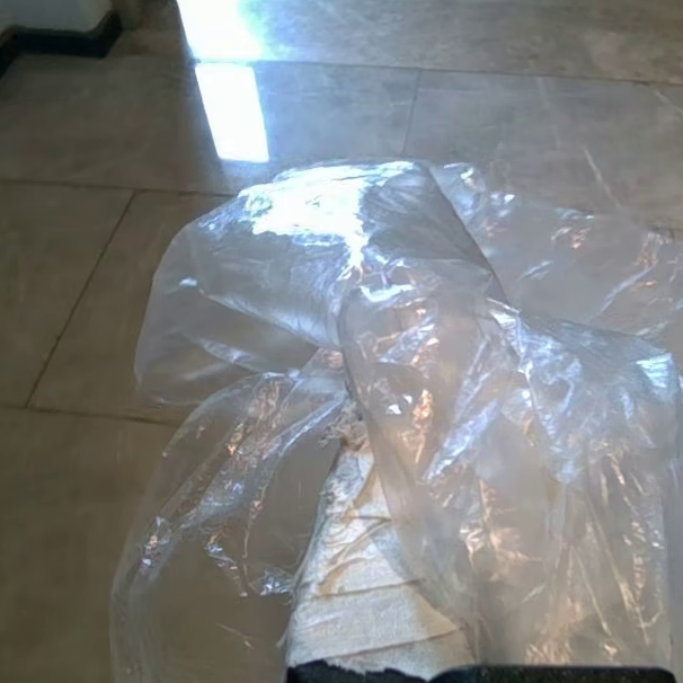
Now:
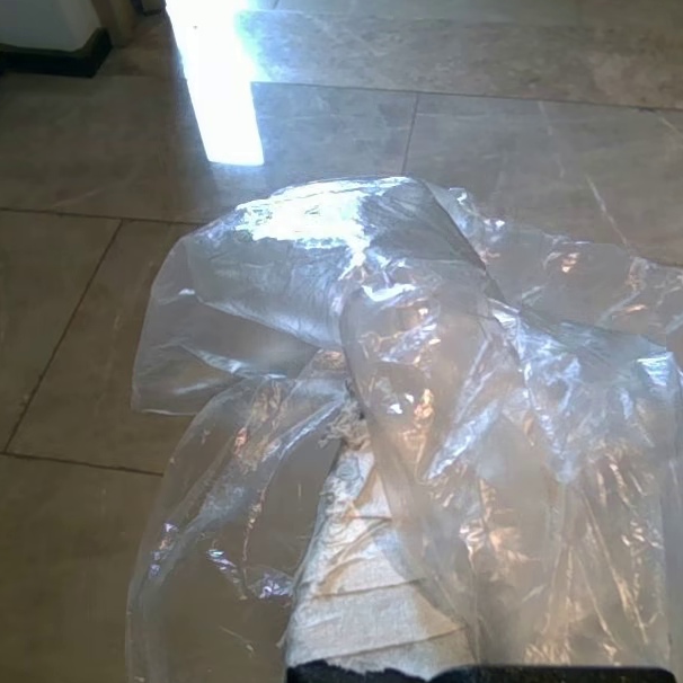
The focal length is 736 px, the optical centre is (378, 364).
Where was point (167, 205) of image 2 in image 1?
[178, 176]
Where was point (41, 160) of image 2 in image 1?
[55, 136]
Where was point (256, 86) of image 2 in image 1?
[263, 64]
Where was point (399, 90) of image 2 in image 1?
[401, 68]
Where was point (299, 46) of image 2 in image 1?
[304, 27]
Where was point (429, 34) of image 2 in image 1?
[430, 14]
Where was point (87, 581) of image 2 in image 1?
[107, 521]
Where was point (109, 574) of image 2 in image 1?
[128, 515]
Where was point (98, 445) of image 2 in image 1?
[115, 398]
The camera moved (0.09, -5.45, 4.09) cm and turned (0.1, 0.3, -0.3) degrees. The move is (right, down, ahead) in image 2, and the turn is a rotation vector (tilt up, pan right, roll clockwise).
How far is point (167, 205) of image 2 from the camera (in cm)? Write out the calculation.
Match in image 1: (178, 176)
Lens distortion: small
With the camera's turn undone = (178, 176) rotated by (-0.1, -0.3, 0.3) degrees = (175, 176)
Parallax in y = 176 - 205 = -29 px
Pixels from centre = 176 - 364 = -188 px
Depth = (focal length * move down - pixels from centre * move ahead) / parallax = (736 * (-5.45) - (-188) * 4.09) / (-29) = (-4011.2 - (-768.92)) / (-29) = -3242.28 / (-29) = 111.8 cm
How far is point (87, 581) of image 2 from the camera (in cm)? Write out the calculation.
Match in image 1: (107, 521)
Lens distortion: small
With the camera's turn undone = (107, 521) rotated by (-0.1, -0.3, 0.3) degrees = (102, 521)
Parallax in y = 521 - 581 = -60 px
Pixels from centre = 521 - 364 = 157 px
Depth = (focal length * move down - pixels from centre * move ahead) / parallax = (736 * (-5.45) - 157 * 4.09) / (-60) = (-4011.2 - 642.13) / (-60) = -4653.33 / (-60) = 77.6 cm
